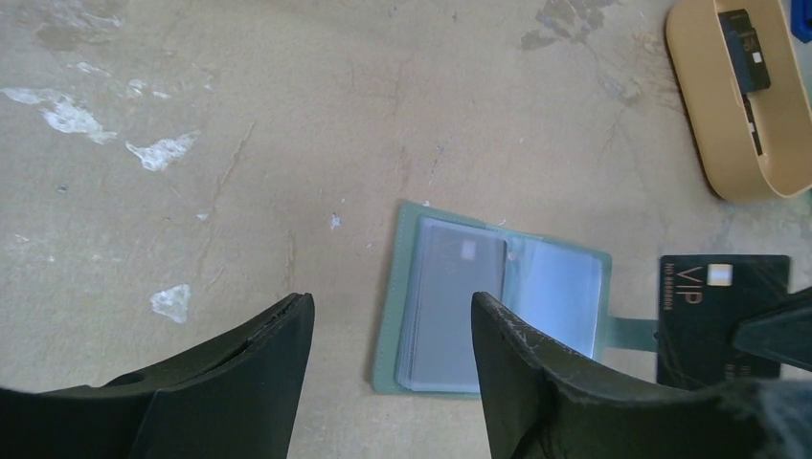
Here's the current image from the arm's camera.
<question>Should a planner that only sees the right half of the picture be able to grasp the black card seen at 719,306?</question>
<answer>yes</answer>
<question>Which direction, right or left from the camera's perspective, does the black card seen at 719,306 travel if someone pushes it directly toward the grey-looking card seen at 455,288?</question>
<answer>left</answer>
